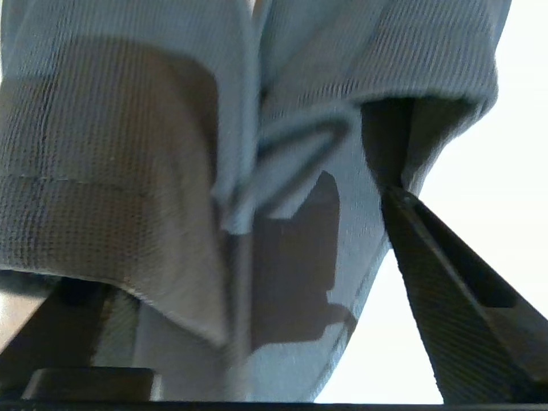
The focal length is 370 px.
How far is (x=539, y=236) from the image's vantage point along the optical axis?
0.592 ft

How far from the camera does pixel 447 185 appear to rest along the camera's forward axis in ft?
0.566

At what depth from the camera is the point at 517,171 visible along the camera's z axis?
6.92 inches

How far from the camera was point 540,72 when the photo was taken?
173 mm

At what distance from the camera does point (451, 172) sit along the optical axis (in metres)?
0.172

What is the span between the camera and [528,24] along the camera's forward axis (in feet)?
0.555

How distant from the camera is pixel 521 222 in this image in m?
0.178
